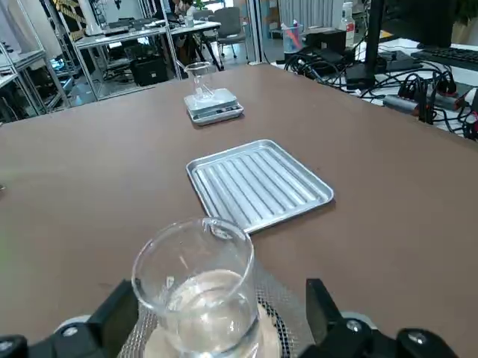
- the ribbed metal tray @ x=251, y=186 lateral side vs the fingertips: Right.
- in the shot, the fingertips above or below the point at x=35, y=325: Above.
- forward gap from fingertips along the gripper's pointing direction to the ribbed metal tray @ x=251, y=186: 14.5in.
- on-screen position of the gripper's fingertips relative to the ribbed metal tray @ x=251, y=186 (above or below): Below.
